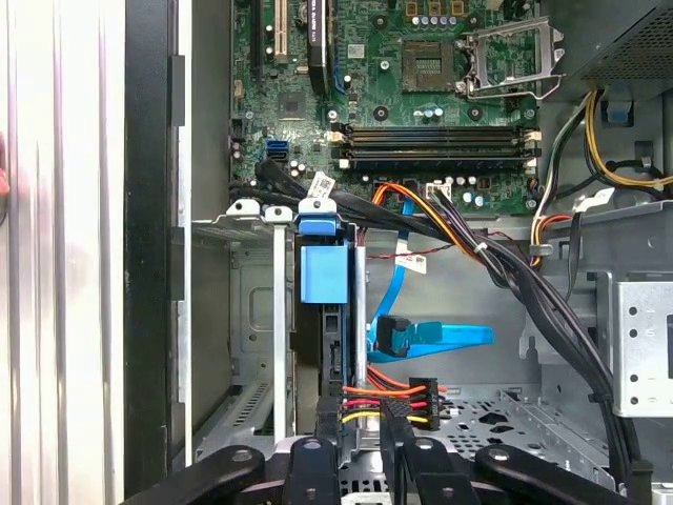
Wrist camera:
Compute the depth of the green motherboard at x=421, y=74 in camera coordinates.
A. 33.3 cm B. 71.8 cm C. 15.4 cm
A. 33.3 cm
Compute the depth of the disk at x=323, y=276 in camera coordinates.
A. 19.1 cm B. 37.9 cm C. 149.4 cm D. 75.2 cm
A. 19.1 cm
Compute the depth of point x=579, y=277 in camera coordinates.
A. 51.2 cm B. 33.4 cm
B. 33.4 cm
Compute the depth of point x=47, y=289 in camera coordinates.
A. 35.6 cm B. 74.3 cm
A. 35.6 cm
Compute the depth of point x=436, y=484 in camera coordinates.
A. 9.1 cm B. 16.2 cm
A. 9.1 cm
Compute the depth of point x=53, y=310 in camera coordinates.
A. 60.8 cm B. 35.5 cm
B. 35.5 cm
